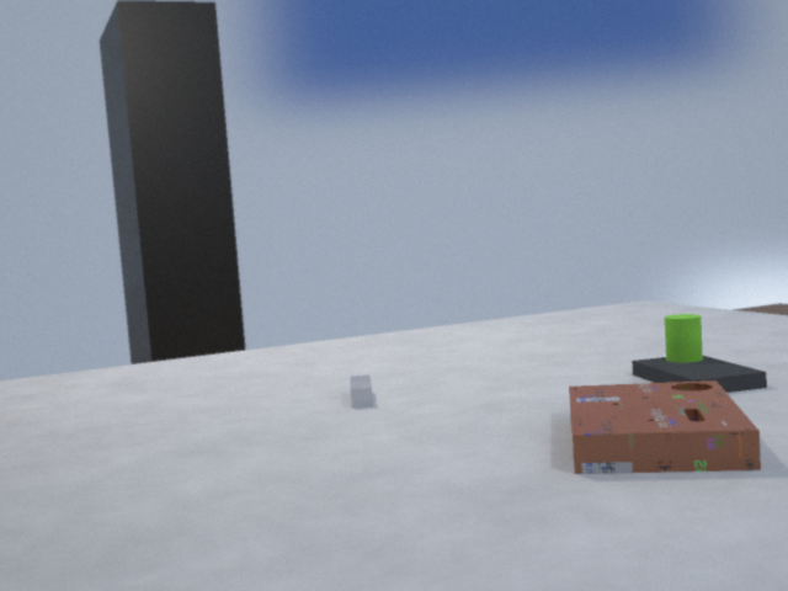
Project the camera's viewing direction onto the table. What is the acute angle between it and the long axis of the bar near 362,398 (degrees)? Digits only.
3

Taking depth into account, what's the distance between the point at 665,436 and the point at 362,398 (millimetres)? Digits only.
316

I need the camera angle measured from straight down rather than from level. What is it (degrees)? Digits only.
85

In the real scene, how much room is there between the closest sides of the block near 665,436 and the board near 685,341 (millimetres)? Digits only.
59

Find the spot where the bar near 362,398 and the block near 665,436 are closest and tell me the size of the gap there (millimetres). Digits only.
181

